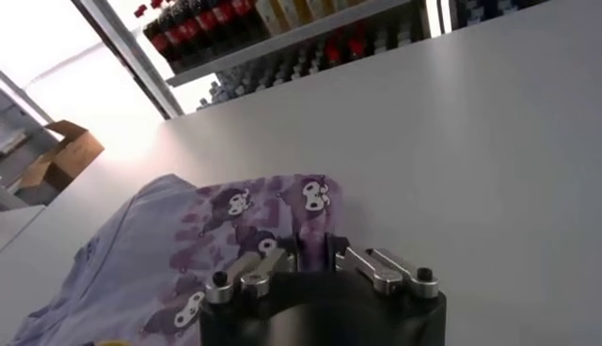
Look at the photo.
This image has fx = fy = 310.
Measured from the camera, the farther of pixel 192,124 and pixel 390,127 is pixel 192,124.
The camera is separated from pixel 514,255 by 0.167m.
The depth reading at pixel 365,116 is 0.320m.
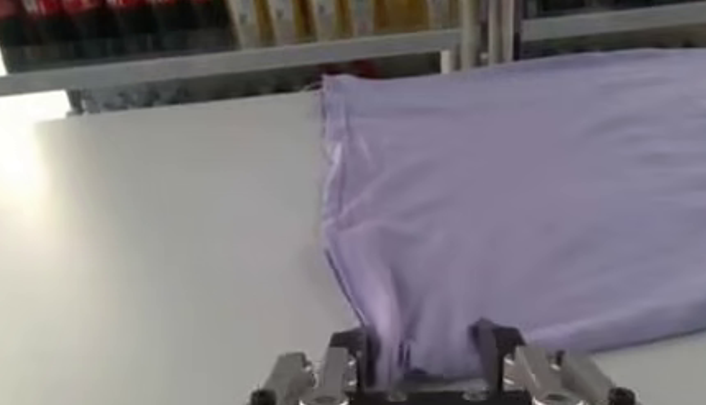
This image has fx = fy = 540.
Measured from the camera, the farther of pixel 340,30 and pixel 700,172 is pixel 340,30.
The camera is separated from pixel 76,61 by 1.043m.
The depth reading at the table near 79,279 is 0.312m.
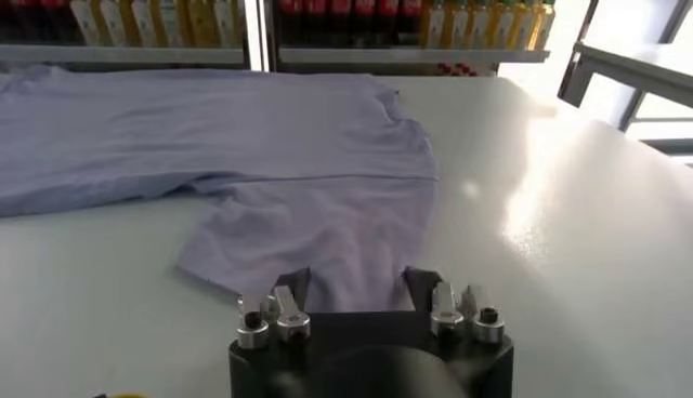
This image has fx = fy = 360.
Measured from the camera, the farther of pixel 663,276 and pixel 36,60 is pixel 36,60.
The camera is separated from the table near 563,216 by 0.272m.
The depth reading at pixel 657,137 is 2.323m.
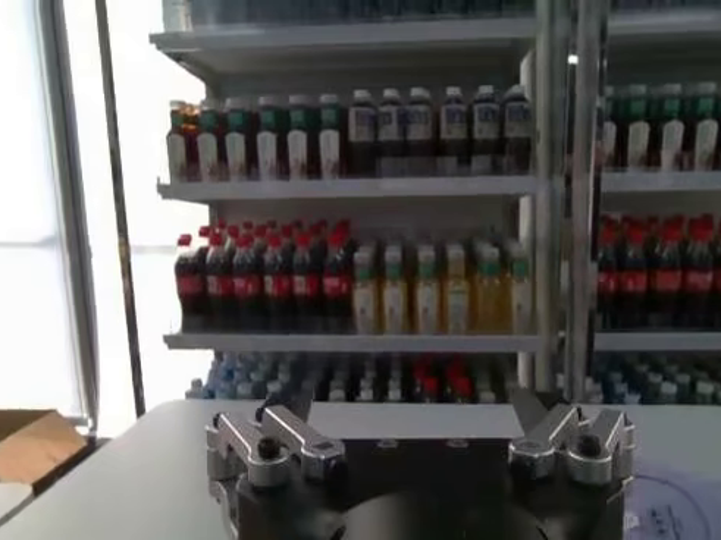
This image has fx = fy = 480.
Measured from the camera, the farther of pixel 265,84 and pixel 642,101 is pixel 265,84.
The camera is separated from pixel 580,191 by 0.932m.
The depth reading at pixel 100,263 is 1.927m.
